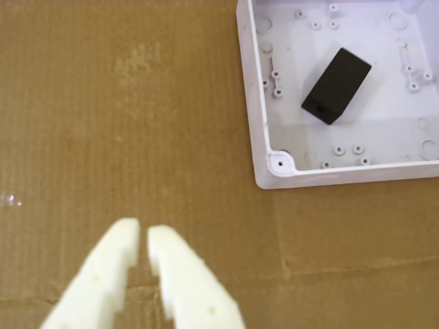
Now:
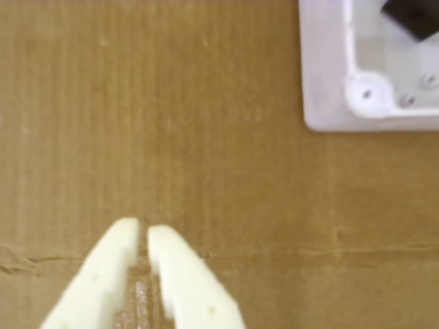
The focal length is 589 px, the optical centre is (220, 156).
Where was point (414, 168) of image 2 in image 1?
[338, 213]
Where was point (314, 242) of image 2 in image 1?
[268, 267]
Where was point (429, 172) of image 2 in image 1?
[349, 215]
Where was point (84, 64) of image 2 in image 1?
[105, 154]
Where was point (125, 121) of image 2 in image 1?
[134, 190]
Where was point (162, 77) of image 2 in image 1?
[158, 160]
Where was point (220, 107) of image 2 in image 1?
[199, 178]
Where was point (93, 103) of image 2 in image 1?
[112, 179]
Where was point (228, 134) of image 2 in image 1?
[205, 195]
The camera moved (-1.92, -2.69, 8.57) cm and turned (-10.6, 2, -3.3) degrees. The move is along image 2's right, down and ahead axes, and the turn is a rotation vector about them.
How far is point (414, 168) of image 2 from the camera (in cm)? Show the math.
Match in image 1: (338, 213)
Lens distortion: small
With the camera's turn undone = (338, 213) rotated by (10.6, -2, 3.3) degrees = (316, 110)
Shift in x = 316 - 414 = -98 px
Pixels from centre = 316 - 220 = 96 px
Depth = (focal length · move right - pixels from centre · move ahead) / shift = (589 · (-1.92) - 96 · 8.57) / (-98) = (-1130.88 - 822.72) / (-98) = -1953.6 / (-98) = 19.9 cm
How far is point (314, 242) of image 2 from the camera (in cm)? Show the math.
Match in image 1: (268, 267)
Lens distortion: small
With the camera's turn undone = (268, 267) rotated by (10.6, -2, 3.3) degrees = (243, 159)
Shift in y = 159 - 242 = -83 px
Pixels from centre = 159 - 156 = 3 px
Depth = (focal length · move down - pixels from centre · move ahead) / shift = (589 · (-2.69) - 3 · 8.57) / (-83) = (-1584.41 - 25.71) / (-83) = -1610.12 / (-83) = 19.4 cm
